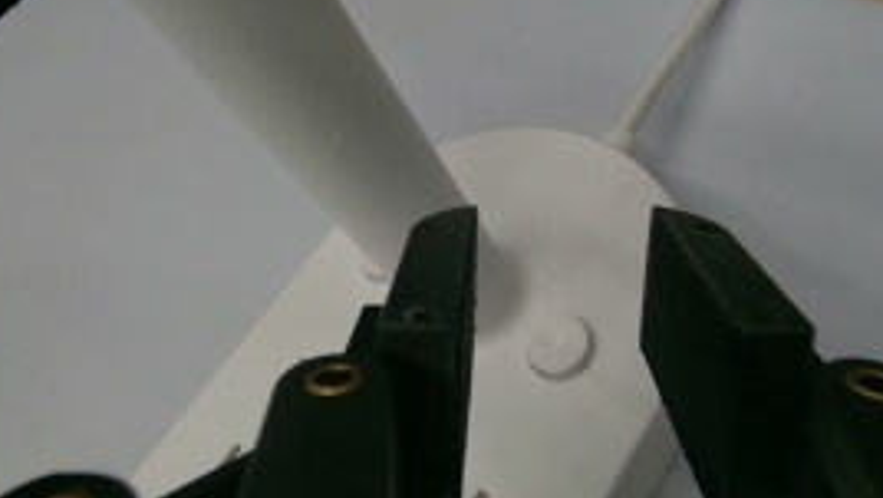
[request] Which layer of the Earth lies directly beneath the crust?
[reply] The mantle
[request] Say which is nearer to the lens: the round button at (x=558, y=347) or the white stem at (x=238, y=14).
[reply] the white stem
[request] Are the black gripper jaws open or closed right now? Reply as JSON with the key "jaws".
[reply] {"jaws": "open"}
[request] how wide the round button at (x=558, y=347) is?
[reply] ~1.3 centimetres
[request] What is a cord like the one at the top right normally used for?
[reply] A cord like that is normally used to carry electrical power to a device.
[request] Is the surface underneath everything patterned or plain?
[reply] Plain, with no pattern
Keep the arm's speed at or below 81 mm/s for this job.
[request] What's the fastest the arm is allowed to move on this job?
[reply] The arm may move at up to 81 mm/s.
